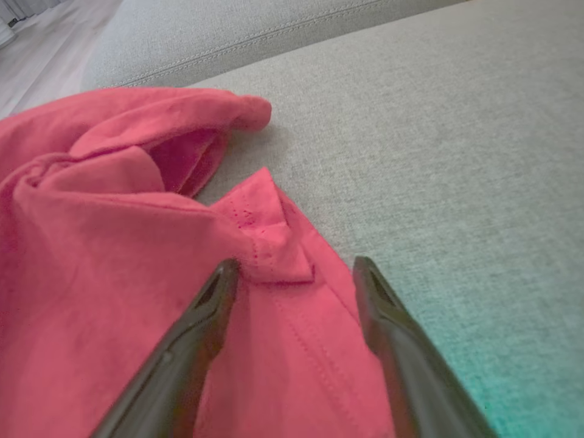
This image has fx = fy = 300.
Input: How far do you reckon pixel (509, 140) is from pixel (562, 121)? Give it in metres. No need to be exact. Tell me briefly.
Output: Somewhere around 0.03m.
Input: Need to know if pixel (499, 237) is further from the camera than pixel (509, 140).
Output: No.
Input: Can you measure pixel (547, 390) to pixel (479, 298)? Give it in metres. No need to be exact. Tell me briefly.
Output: Looks like 0.03m.
